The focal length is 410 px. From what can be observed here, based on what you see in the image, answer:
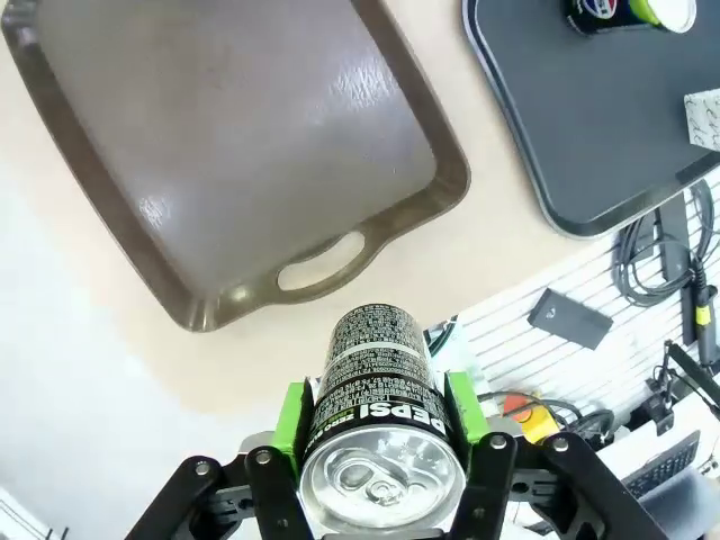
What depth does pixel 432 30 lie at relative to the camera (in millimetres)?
272

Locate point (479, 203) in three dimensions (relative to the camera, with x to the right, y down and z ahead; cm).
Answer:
(10.3, -6.2, 33.5)

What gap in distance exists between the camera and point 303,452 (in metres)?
0.114

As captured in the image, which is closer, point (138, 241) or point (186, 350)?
point (138, 241)

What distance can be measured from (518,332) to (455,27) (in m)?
0.441

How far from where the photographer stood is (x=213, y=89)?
0.931 feet

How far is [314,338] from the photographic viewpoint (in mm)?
388

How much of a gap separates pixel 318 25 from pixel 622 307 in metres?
0.609

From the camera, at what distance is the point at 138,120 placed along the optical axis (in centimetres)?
28.9

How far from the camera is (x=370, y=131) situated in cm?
30.5

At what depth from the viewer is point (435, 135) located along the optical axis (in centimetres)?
30.3

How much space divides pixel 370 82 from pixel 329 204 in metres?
0.104

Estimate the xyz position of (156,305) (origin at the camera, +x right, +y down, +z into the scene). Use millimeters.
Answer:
(-200, 29, 368)

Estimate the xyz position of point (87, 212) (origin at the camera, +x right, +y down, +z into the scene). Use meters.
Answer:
(-0.257, -0.060, 0.322)

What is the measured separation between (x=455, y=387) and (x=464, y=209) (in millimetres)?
230

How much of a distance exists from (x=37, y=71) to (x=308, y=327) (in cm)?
36.1

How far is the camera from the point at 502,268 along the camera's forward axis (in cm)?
36.3

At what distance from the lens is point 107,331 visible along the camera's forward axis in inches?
15.10

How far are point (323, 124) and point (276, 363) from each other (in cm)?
23.7

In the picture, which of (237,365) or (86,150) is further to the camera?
(237,365)

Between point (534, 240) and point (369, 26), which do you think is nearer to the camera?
point (369, 26)
